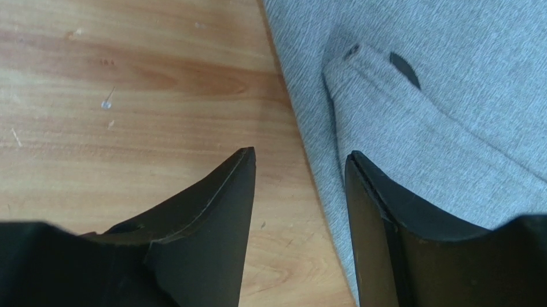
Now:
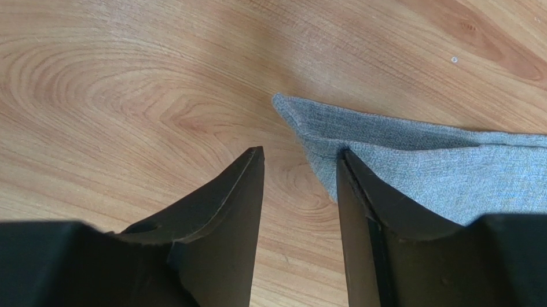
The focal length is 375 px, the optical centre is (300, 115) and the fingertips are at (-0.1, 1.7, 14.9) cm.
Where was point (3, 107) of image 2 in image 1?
out of view
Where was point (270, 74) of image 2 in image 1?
out of view
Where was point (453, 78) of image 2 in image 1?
[119, 126]
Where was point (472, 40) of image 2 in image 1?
[118, 76]
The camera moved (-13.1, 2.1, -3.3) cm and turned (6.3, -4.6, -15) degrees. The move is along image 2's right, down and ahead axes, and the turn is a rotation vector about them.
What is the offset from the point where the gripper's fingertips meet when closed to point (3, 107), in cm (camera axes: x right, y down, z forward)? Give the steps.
Match in image 1: out of view, so can't triangulate
Estimated depth ≈ 14.2 cm
Right of the camera ≈ -11.4 cm
Down from the camera ≈ -0.3 cm
From the fingertips = (right, down, depth) - fingertips = (-11.4, -0.3, 14.2) - (-0.1, 1.7, 14.9) = (-11.3, -2.0, -0.7) cm
Between the fingers? no
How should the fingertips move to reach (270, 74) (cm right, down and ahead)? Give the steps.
Match in image 1: out of view, so can't triangulate
Estimated depth ≈ 15.9 cm
Right of the camera = (x - centre x) × depth / focal length = (270 - 300) × 15.9 / 375 = -1.3 cm
Down from the camera = (y - centre y) × depth / focal length = (74 - 115) × 15.9 / 375 = -1.7 cm
From the fingertips = (right, down, depth) - fingertips = (-1.3, -1.7, 15.9) - (-0.1, 1.7, 14.9) = (-1.2, -3.4, 1.0) cm
Between the fingers? no
